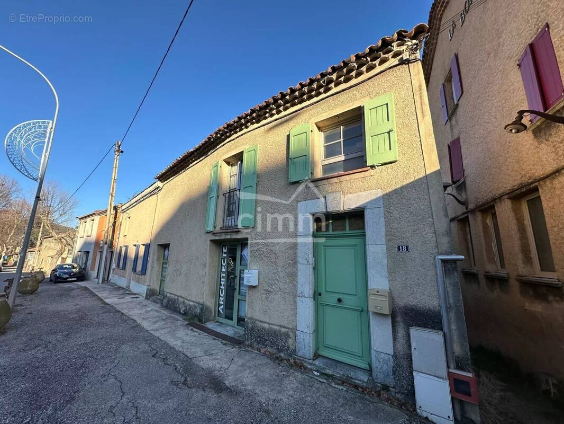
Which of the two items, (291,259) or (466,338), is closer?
(466,338)

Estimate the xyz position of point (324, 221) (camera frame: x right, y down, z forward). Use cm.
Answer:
(74, 17, 389)

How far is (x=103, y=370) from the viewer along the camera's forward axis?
3287mm

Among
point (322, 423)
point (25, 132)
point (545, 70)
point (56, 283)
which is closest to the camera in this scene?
point (322, 423)

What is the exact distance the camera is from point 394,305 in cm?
294

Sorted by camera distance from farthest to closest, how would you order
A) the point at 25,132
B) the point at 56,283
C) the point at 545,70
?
the point at 56,283
the point at 25,132
the point at 545,70

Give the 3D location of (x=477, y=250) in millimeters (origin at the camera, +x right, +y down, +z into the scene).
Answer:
(4563, 908, 5168)

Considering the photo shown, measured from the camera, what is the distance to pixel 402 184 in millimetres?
3117

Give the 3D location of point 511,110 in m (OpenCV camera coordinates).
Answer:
(4.15, -1.83, 4.00)

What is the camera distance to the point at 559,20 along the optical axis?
10.2ft

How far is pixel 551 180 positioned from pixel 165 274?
33.3 ft

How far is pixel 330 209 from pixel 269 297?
6.60ft

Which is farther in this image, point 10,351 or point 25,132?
point 25,132

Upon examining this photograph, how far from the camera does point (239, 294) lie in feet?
17.3

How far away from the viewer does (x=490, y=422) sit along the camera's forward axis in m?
2.55

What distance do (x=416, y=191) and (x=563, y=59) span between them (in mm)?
2746

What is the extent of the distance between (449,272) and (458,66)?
612 centimetres

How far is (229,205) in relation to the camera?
5.86 metres

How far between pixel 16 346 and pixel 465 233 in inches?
396

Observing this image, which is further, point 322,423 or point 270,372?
point 270,372

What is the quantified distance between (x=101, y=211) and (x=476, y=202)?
2227cm

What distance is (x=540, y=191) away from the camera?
132 inches

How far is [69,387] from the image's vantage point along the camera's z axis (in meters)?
2.85
